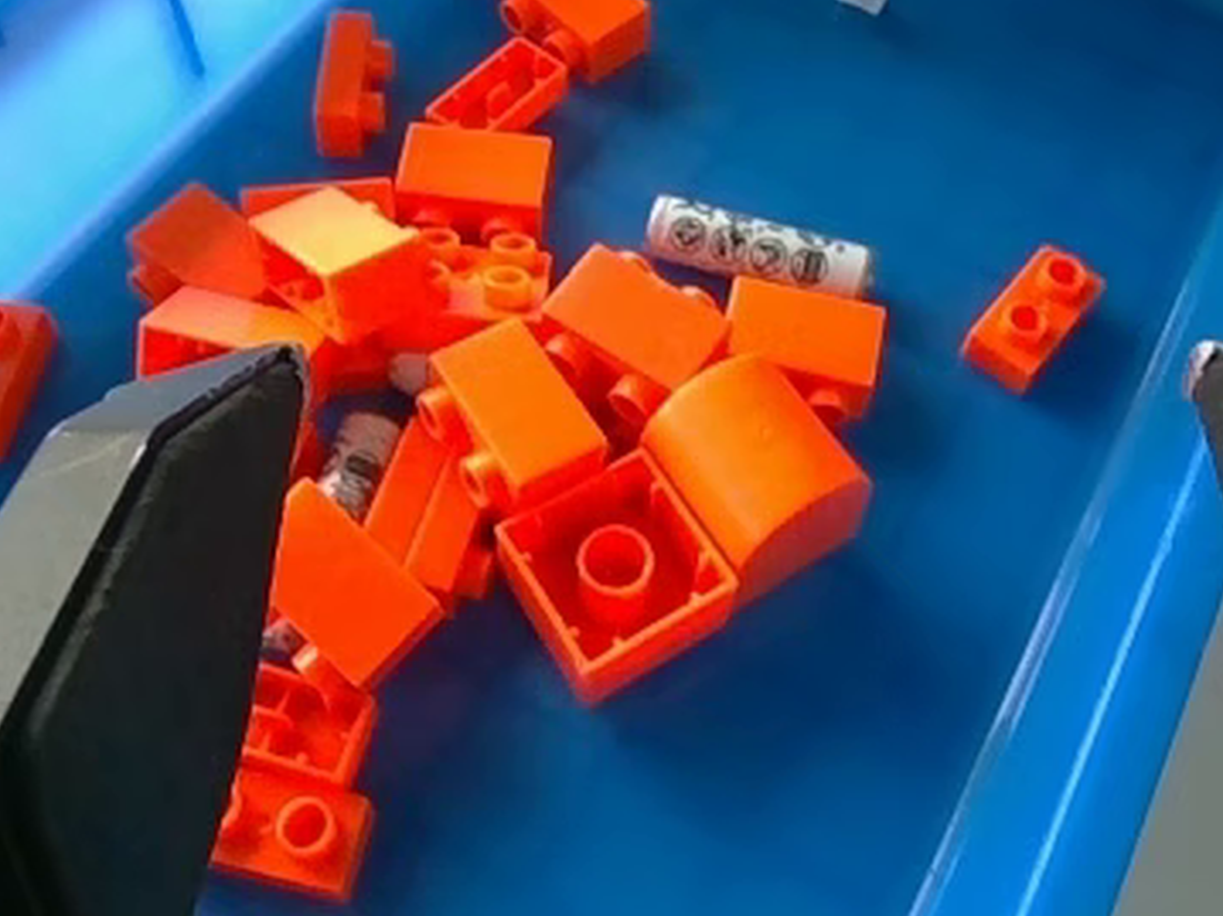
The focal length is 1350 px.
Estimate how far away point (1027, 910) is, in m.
0.155
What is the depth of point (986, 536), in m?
0.239
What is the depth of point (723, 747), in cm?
21.7
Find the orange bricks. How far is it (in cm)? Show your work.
Pixel: (580, 423)
Opposite edges: (460, 345), (554, 491)
Size in the image = √((554 - 460)² + (491 - 345)²) = 174 px
Physical size ≈ 3.0 cm
Distance = focal length · physical size / size in the image = 1350 · 3.0 / 174 = 23.3 cm
